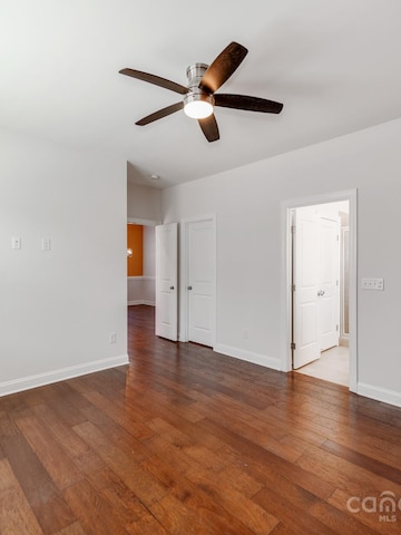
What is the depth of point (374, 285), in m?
3.021
